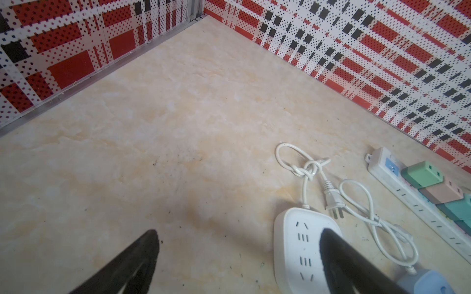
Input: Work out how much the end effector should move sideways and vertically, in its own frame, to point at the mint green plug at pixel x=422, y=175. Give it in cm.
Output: 37.7 centimetres to the right, 11.5 centimetres down
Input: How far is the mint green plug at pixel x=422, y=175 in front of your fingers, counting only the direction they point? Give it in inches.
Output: 8.4 inches
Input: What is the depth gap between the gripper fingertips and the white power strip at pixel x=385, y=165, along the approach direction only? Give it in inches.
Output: 9.6 inches
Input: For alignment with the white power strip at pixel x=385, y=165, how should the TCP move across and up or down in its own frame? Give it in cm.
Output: 32.5 centimetres to the right, 11.5 centimetres down
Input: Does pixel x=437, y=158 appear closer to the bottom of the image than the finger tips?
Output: no
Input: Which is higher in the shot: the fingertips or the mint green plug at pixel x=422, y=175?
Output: the mint green plug at pixel x=422, y=175
